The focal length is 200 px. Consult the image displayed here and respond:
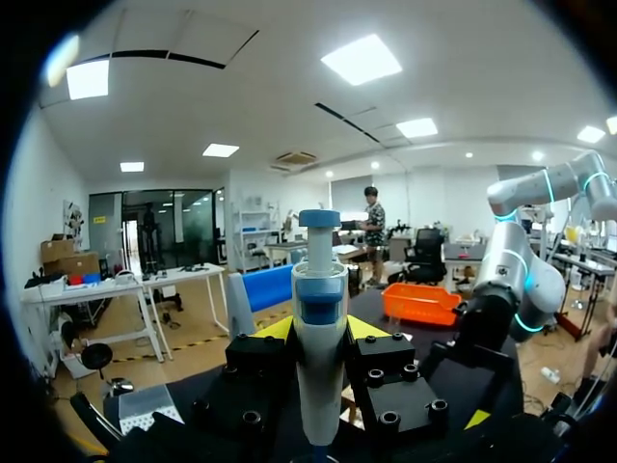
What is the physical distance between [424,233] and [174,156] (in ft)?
16.40

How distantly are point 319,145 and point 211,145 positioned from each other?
202.2cm

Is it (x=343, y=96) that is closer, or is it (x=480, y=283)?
(x=480, y=283)

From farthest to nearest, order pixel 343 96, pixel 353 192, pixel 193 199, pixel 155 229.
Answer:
pixel 353 192, pixel 193 199, pixel 155 229, pixel 343 96

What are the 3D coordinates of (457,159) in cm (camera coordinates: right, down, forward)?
(321.0, -190.2, 367.5)

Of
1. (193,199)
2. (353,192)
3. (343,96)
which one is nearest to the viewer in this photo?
(343,96)

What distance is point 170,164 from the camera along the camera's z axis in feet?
11.13

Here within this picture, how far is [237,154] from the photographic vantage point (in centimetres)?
369.6

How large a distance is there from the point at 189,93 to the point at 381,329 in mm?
2678

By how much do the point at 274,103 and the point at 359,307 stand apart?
248.2 cm

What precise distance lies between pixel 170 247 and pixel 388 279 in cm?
532.0

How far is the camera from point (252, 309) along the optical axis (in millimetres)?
330

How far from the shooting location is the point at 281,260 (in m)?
5.00

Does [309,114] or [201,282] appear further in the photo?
[201,282]

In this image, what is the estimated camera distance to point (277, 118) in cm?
248.4

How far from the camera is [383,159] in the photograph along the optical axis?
4.24m

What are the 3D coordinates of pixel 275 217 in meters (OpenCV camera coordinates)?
(-1.156, -0.641, 5.340)

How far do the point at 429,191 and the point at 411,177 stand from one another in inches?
25.19

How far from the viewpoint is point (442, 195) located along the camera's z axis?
441.6cm

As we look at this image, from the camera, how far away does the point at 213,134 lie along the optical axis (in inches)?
104.17

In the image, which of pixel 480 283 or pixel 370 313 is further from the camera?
pixel 370 313

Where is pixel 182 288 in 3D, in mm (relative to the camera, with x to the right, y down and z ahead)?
(-2646, 918, 3275)

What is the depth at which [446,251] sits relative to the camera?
2017 mm
